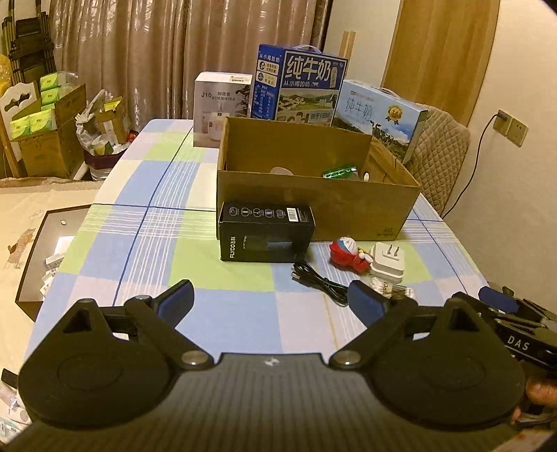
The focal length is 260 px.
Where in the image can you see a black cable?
(320, 282)

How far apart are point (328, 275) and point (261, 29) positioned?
1.49m

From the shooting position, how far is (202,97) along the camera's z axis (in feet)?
1.81

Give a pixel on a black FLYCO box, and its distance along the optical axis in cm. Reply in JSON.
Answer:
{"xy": [266, 232], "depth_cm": 34.8}

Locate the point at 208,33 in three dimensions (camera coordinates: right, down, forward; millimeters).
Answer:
(-382, -1125, 1228)

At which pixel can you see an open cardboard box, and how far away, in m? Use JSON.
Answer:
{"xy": [313, 205], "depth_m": 0.382}

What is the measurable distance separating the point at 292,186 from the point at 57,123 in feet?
3.57

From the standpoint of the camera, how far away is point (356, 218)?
1.347 feet

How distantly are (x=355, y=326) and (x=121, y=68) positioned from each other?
71.79 inches

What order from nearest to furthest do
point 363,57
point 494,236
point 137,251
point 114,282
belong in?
1. point 114,282
2. point 137,251
3. point 494,236
4. point 363,57

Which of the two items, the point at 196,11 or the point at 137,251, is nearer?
the point at 137,251

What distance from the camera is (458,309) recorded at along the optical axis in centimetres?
7.3

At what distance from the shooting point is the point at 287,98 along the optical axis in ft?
1.80

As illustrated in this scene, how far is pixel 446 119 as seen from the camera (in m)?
0.80

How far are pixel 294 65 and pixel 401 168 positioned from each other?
0.32 m

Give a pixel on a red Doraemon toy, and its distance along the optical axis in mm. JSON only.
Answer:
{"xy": [348, 251], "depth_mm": 376}

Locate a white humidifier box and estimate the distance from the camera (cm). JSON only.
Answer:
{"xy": [221, 108], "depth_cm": 57.3}

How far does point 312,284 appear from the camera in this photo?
0.37 metres

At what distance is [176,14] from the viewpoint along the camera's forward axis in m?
1.07

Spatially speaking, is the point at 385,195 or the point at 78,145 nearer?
the point at 385,195

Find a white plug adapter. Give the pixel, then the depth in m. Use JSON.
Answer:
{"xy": [388, 263], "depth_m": 0.382}

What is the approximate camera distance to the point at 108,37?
1.07 m

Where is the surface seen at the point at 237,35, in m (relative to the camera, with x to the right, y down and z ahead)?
(-0.204, -1.112, 1.264)
